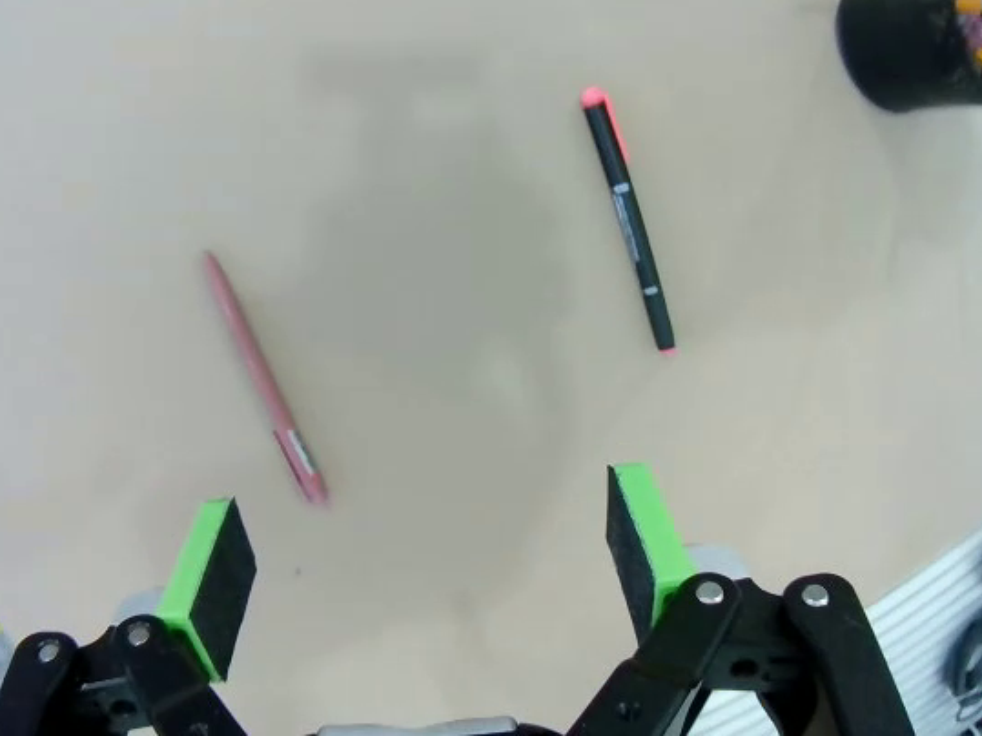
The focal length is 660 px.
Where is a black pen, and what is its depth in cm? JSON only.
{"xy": [629, 217], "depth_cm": 30.1}
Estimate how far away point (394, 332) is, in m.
0.323
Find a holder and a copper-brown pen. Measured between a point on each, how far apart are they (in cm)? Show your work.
Holder: at (917, 37), depth ≈ 22.5 cm
Copper-brown pen: at (263, 383), depth ≈ 32.4 cm
Offset in the image plane ≈ 35.1 cm
Depth offset = 32.4 - 22.5 = 9.9 cm
Distance = √(offset in the image plane² + depth offset²) = √(35.1² + 9.9²) = 36.5 cm
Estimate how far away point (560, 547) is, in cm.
34.7
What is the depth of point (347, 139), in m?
0.305
